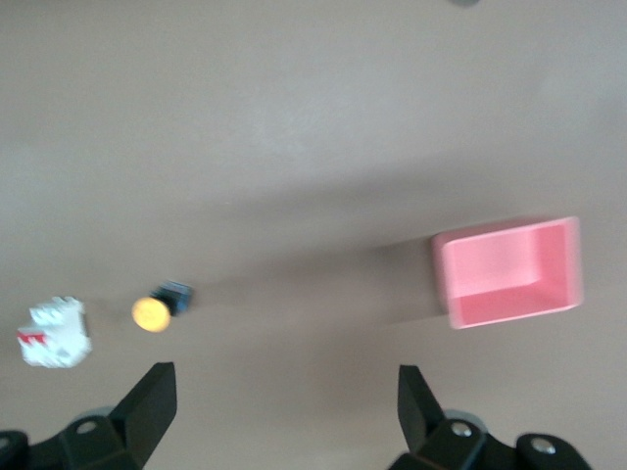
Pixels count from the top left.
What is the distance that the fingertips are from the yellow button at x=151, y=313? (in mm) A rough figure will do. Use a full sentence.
The yellow button at x=151, y=313 lies roughly 328 mm from the fingertips.
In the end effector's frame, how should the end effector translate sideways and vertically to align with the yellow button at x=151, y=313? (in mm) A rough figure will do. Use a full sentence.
Aligning the claw with the yellow button at x=151, y=313 in gripper coordinates takes 177 mm left and 61 mm down.
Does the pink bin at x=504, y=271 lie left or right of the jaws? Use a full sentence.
Horizontally, the pink bin at x=504, y=271 is offset from the gripper to the right.
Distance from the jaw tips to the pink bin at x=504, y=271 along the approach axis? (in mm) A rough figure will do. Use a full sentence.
The forward distance from the fingertips along the gripper's pointing direction to the pink bin at x=504, y=271 is 338 mm.
